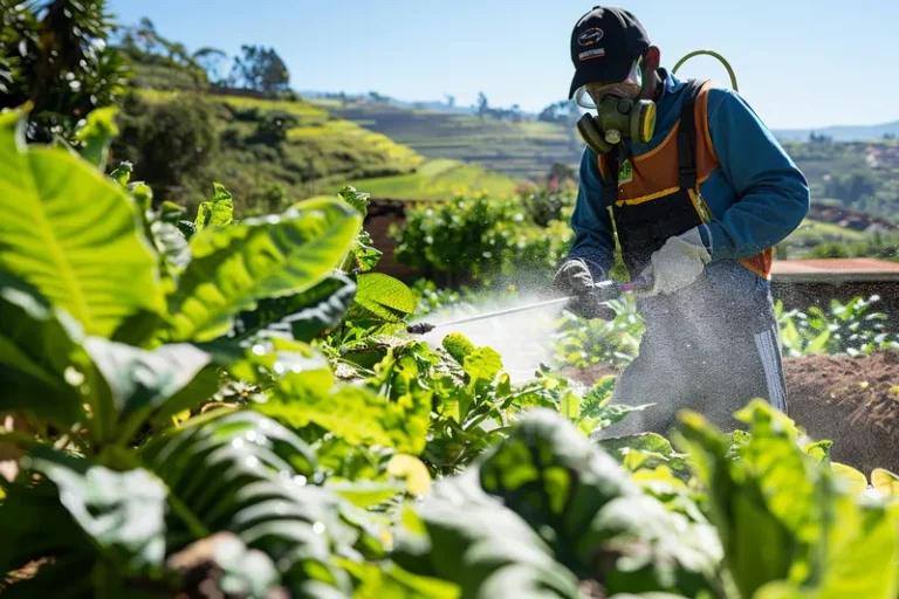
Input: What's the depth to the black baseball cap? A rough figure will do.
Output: 2.6 m
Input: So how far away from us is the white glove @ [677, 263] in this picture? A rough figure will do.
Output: 2.6 m
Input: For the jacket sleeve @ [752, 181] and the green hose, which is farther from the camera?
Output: the green hose
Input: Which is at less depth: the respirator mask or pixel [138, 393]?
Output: pixel [138, 393]
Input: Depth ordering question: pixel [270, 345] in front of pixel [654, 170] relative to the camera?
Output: yes
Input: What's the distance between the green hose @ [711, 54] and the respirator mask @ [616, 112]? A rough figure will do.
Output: 0.5 m
